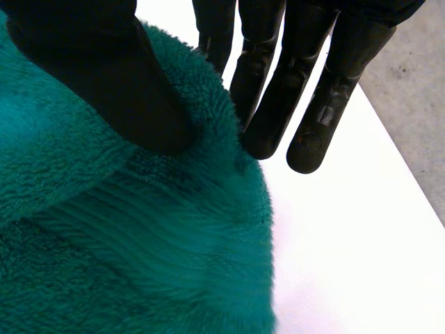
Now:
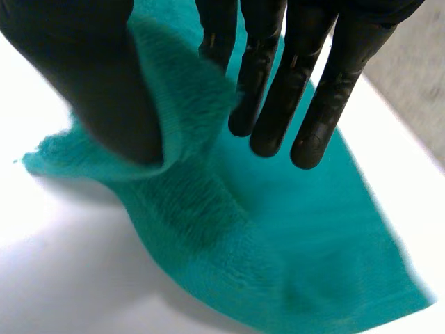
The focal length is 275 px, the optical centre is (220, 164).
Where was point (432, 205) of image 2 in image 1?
[378, 184]
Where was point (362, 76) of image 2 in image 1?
hidden
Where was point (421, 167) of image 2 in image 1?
[376, 146]
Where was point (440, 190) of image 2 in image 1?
[390, 169]
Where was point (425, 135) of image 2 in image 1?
[387, 113]
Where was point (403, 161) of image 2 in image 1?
[359, 139]
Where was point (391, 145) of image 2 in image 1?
[350, 122]
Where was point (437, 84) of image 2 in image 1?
[403, 62]
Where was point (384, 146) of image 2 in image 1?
[341, 124]
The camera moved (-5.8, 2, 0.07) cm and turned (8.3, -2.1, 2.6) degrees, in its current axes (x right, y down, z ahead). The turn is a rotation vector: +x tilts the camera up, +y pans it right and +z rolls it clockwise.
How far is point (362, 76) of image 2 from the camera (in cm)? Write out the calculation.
Match in image 1: hidden, so can't triangulate
Estimated depth ≈ 59.8 cm
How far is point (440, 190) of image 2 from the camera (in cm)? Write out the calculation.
Match in image 1: (390, 169)
Lens distortion: small
With the camera's turn undone = (390, 169) rotated by (-8.3, 2.1, -2.6) degrees = (407, 202)
Shift in x = 407 - 440 = -33 px
Pixels from centre = 407 - 220 = 187 px
Depth = (focal length × move right - pixels from centre × move ahead) / shift = (275 × (-5.8) - 187 × 0.07) / (-33) = (-1595 - 13.09) / (-33) = -1608.09 / (-33) = 48.7 cm
